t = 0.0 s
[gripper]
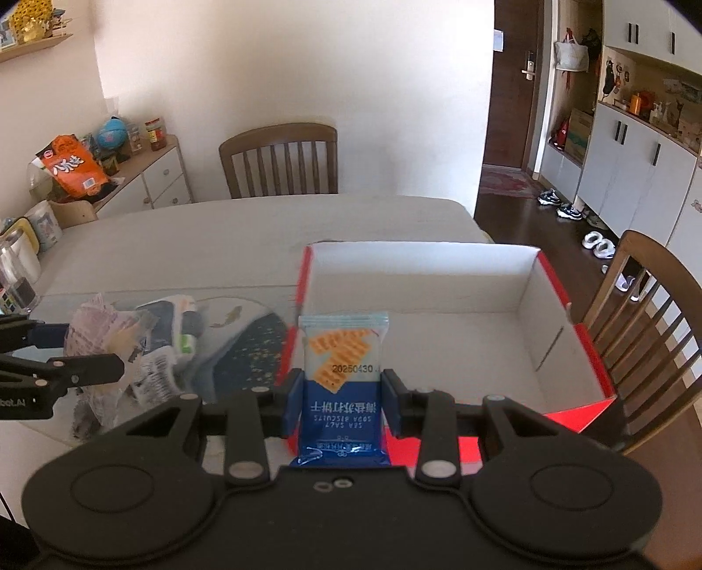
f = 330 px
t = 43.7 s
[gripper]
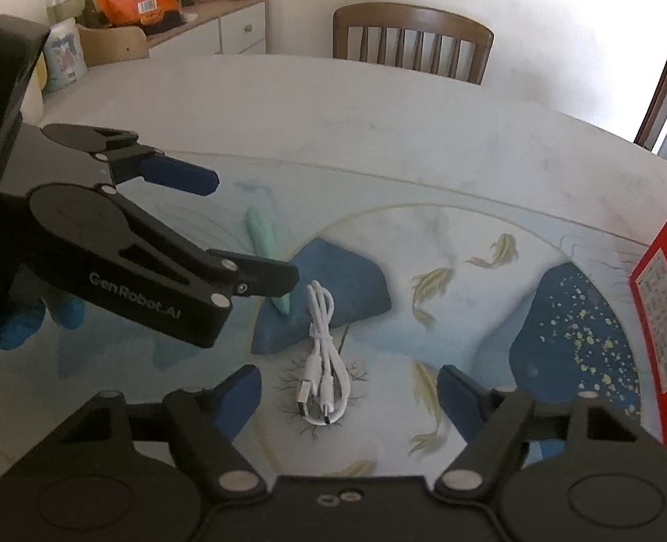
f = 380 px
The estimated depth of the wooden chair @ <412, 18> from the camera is 86.1cm.
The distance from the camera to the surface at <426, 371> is 18.8cm.
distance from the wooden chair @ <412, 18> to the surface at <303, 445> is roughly 106.7cm
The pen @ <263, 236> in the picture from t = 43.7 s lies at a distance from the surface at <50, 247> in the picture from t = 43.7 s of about 15.5cm.
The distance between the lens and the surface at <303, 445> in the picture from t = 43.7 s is 16.0cm.
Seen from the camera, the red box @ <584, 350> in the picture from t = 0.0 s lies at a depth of 23.9cm.
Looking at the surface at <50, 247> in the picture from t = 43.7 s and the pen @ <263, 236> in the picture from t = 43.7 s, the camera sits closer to the surface at <50, 247> in the picture from t = 43.7 s.
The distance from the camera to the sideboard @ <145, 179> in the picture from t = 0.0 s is 95.7cm.
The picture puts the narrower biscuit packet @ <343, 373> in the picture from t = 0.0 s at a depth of 14.5cm.
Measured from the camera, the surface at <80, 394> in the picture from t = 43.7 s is 16.7cm away.
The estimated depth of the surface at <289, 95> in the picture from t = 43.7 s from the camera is 41.1cm.
